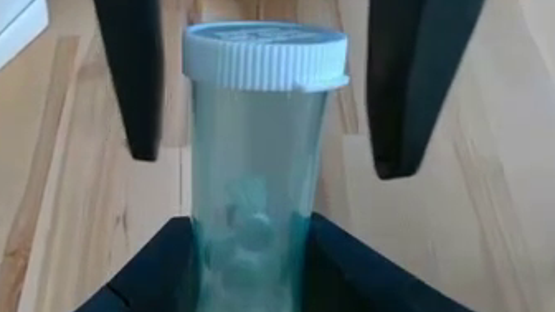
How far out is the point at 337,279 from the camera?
81 mm

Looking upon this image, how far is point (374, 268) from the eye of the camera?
83 mm

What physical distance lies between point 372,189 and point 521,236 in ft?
0.255

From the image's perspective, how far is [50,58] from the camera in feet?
1.161

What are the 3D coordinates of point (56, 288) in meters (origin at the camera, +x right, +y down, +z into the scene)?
(-0.116, 0.070, 0.269)

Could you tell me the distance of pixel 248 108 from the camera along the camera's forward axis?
0.089 metres

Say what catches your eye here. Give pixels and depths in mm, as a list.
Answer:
- pale teal medicine bottle (248, 205): 96 mm

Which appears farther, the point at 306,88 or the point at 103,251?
the point at 103,251

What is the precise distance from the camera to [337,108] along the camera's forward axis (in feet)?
1.117

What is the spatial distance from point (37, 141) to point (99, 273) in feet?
0.331

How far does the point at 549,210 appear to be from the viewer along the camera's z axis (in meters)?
0.308

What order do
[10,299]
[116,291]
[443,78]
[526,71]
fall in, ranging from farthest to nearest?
[526,71]
[10,299]
[443,78]
[116,291]

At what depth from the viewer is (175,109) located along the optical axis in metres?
0.335

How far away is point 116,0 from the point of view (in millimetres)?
86

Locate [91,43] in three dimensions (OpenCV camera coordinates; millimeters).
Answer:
(-132, -80, 363)

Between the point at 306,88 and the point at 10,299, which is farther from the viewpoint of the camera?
the point at 10,299

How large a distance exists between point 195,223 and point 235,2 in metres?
0.315

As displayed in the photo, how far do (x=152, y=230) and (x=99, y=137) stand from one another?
7.3 cm
